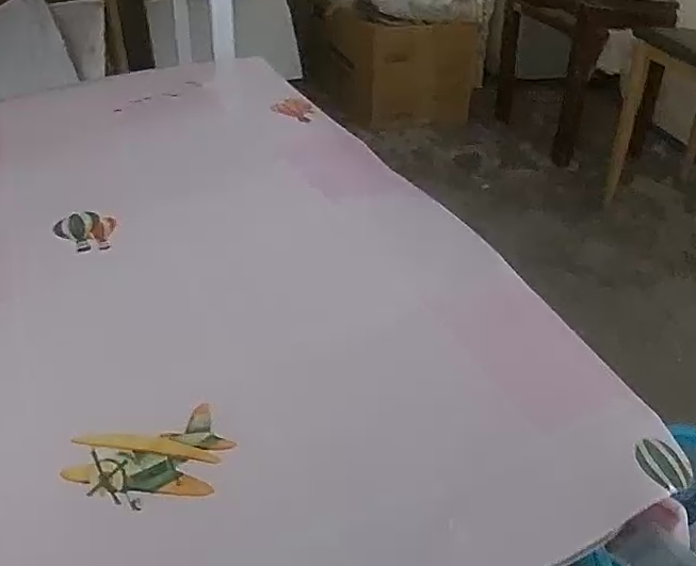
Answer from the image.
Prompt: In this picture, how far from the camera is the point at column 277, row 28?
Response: Roughly 1.63 meters.

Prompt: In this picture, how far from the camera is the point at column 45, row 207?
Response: Roughly 0.40 meters.

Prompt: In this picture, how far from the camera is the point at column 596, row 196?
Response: Roughly 1.39 meters.

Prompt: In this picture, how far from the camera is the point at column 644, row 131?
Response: Roughly 1.55 meters.

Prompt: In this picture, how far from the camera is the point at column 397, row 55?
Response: Roughly 1.48 meters.

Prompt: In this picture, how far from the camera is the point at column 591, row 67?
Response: Roughly 1.33 meters.

